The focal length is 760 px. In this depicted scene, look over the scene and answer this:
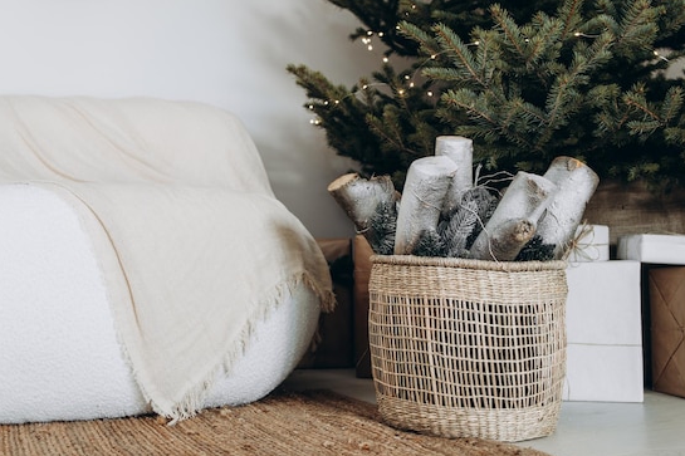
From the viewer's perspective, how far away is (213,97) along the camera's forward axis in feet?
7.24

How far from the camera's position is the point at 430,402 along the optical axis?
1220mm

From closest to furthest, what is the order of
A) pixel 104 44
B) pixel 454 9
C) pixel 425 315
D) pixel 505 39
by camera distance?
pixel 425 315 < pixel 505 39 < pixel 454 9 < pixel 104 44

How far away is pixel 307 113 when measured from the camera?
7.58 feet

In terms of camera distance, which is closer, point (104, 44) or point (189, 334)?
point (189, 334)

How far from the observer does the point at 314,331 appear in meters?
1.55

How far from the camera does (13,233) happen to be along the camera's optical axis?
1.21m

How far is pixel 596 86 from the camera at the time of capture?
1.51 meters

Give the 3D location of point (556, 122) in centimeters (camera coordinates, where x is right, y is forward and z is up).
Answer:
(41, 148, 20)

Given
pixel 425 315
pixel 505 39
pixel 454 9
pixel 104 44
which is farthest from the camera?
pixel 104 44

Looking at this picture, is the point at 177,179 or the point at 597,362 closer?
the point at 597,362

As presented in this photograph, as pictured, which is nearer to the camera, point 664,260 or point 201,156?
point 664,260

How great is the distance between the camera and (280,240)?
1.47 m

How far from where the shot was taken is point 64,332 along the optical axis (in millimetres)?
1217

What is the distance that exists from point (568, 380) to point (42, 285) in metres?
1.01

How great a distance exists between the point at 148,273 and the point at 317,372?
0.80 meters

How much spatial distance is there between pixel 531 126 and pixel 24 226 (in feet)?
3.11

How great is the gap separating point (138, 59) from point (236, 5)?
1.11ft

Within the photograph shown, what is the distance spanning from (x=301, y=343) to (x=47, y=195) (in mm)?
543

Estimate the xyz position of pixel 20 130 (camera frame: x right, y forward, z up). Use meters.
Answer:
(-0.74, 1.76, 0.23)

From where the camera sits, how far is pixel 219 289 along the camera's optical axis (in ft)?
4.46

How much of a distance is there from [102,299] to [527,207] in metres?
0.69

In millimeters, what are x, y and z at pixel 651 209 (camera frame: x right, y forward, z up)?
(698, 1721, 43)
